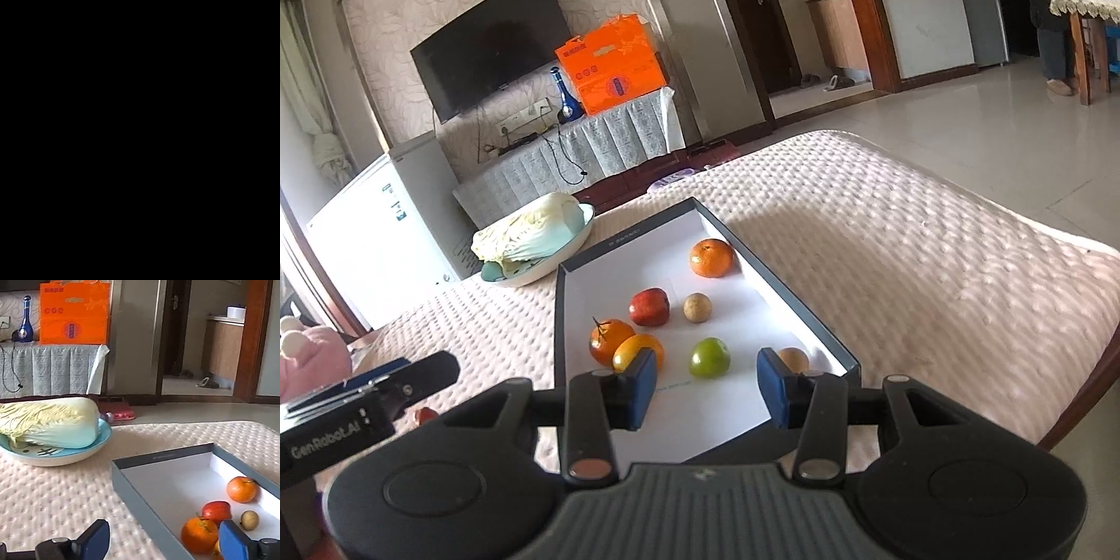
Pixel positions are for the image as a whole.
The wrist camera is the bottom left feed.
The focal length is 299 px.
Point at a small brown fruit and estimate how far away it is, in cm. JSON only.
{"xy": [248, 518], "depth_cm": 34.0}
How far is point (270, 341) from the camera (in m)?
2.59
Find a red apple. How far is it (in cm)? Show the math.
Position in the image: (216, 511)
Opposite edges: (201, 512), (231, 512)
Apparent span = 231 − 201 = 30 px
Physical span ≈ 3.5 cm
Depth = focal length × physical span ÷ apparent span = 299 × 3.5 ÷ 30 = 34.9 cm
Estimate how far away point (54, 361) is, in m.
1.61
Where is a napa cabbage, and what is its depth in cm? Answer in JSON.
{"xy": [46, 422], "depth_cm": 45.0}
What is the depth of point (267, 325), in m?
2.50
